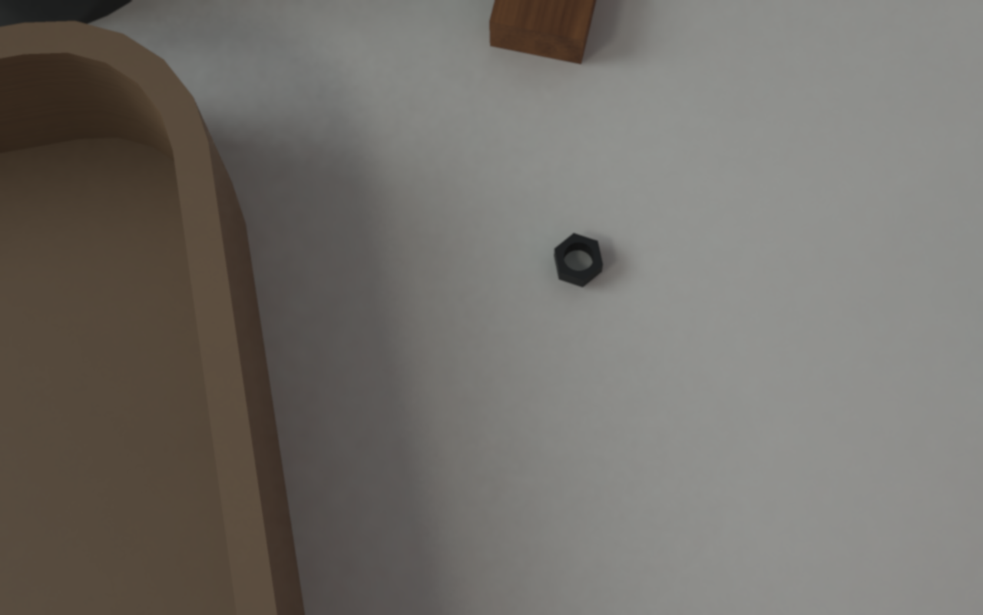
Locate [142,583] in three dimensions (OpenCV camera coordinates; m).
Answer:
(-0.071, 0.056, 0.308)

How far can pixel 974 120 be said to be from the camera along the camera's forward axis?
34.0 cm

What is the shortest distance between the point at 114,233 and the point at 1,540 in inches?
2.74

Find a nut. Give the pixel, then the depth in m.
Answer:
[582, 246], 0.329 m

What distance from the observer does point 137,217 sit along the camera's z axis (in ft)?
1.091

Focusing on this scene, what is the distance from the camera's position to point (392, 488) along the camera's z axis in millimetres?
316

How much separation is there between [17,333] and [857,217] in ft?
0.603

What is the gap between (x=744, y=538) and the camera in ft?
1.023

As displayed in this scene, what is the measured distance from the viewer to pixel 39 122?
1.075 ft

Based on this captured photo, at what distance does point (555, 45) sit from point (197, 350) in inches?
4.10

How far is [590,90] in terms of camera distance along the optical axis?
34.4 cm

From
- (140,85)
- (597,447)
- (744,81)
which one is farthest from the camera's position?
(744,81)

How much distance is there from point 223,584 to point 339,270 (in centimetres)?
7.2

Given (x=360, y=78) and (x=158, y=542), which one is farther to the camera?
(x=360, y=78)

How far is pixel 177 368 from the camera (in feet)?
1.055

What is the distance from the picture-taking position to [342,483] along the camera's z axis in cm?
31.7

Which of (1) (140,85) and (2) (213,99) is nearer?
(1) (140,85)

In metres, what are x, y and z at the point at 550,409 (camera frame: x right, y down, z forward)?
(0.012, 0.022, 0.321)
